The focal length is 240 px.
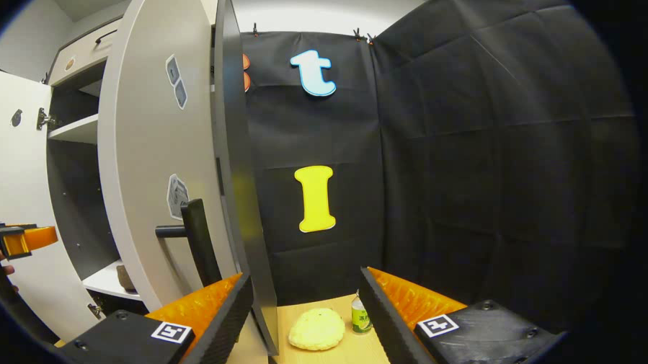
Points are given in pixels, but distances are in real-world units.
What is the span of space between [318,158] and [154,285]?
957 mm

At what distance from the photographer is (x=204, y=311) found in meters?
0.085

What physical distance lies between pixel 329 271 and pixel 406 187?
0.580 meters

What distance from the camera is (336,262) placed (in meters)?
1.075

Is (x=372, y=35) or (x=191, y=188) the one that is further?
(x=372, y=35)

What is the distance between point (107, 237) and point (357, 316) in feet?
2.834

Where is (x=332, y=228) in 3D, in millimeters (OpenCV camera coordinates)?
(43, 249, 1063)

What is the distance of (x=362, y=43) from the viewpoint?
1.101m

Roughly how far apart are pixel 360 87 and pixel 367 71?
13.0 cm

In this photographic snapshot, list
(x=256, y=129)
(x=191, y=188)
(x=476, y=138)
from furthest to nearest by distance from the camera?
(x=256, y=129)
(x=476, y=138)
(x=191, y=188)

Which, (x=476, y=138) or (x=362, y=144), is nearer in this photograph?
(x=476, y=138)

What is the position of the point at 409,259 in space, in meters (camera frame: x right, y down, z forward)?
(0.401, 0.408, 0.971)

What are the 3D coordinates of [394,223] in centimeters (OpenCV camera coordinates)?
(34.2, 22.8, 106.4)

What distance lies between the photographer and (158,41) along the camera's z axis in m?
0.125

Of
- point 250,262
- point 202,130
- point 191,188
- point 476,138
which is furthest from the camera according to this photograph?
point 476,138

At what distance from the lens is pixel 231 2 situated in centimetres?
35.9

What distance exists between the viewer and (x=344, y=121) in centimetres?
106.6

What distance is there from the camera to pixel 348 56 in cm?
107.7

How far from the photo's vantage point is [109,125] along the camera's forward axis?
0.085 metres

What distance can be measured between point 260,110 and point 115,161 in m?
0.936

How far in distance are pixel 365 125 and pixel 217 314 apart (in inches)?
43.79

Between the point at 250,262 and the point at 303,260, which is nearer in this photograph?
the point at 250,262

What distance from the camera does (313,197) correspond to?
1.034m
